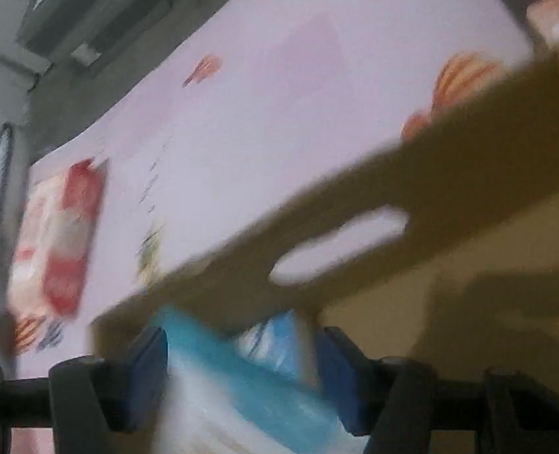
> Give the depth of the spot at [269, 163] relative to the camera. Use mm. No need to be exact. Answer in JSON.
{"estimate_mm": 365}
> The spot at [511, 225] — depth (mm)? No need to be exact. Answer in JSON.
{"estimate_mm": 223}
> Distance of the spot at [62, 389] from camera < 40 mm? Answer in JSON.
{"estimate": false}
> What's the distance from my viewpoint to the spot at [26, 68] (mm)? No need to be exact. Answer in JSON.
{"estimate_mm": 2440}
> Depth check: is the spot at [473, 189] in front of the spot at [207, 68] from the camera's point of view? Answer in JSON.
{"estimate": true}
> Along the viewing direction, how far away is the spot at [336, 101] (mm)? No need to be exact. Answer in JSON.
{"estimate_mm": 343}
